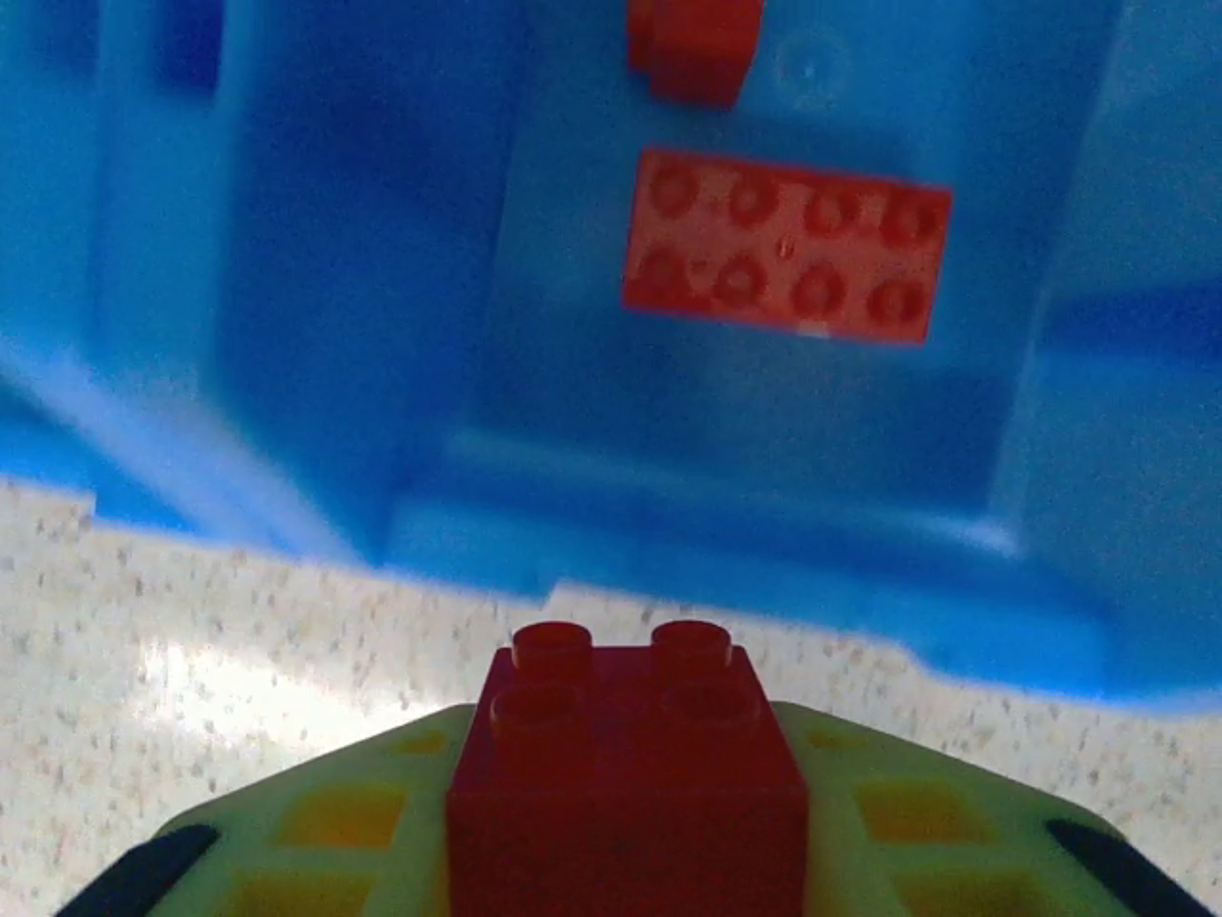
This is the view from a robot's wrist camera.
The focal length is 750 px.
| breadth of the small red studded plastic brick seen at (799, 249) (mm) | 31 |
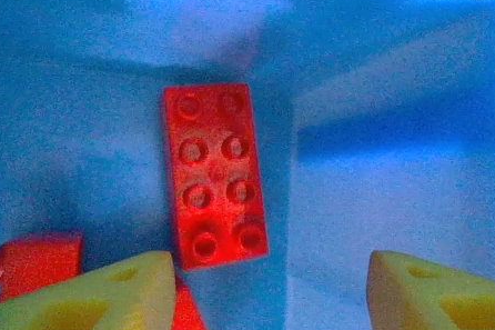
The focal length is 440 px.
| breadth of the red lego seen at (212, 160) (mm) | 32 |
